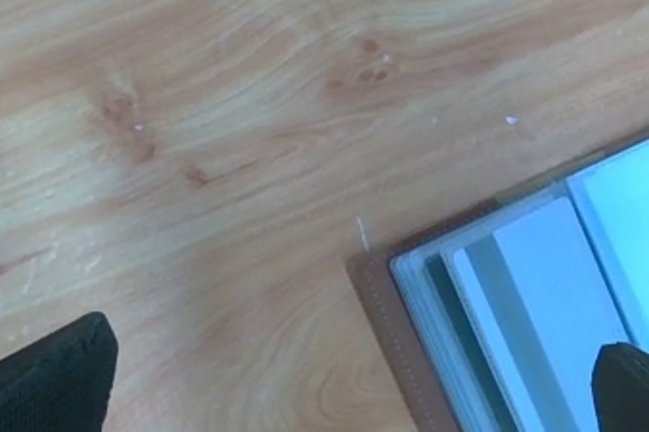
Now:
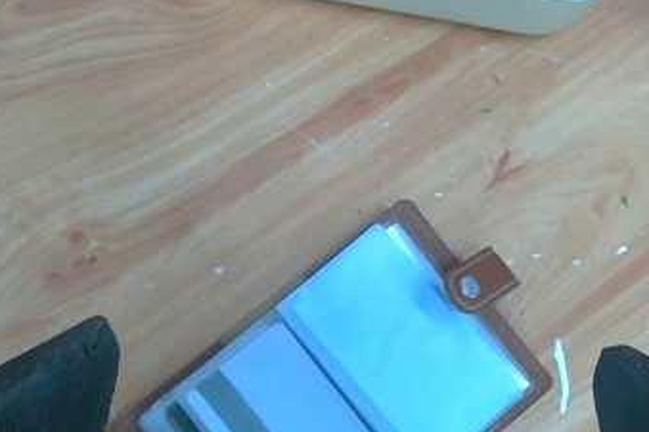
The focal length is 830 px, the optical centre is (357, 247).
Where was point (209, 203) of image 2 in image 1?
[520, 41]
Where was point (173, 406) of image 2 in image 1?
[433, 258]
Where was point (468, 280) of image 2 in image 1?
out of view
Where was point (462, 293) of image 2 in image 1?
out of view
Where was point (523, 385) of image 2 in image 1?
out of view
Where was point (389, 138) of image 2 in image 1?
out of view
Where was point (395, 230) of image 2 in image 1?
out of view
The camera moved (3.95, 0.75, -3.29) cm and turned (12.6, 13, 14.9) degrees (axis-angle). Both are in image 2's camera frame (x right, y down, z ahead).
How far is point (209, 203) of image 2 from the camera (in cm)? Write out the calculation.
In image 1: (520, 41)
Lens distortion: small
Corrected for the turn = (520, 41) rotated by (-12.6, -13, -14.9) degrees = (296, 218)
Parallax in x = 296 - 209 = 87 px
Pixels from centre = 296 - 357 = -61 px
Depth = (focal length * move right - pixels from centre * move ahead) / parallax = (830 * 3.95 - (-61) * (-3.29)) / 87 = (3278.5 - 200.69) / 87 = 3077.81 / 87 = 35.4 cm
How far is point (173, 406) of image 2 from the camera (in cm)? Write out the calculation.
In image 1: (433, 258)
Lens distortion: small
Corrected for the turn = (433, 258) rotated by (-12.6, -13, -14.9) degrees = (269, 447)
Parallax in x = 269 - 173 = 96 px
Pixels from centre = 269 - 357 = -88 px
Depth = (focal length * move right - pixels from centre * move ahead) / parallax = (830 * 3.95 - (-88) * (-3.29)) / 96 = (3278.5 - 289.52) / 96 = 2988.98 / 96 = 31.1 cm
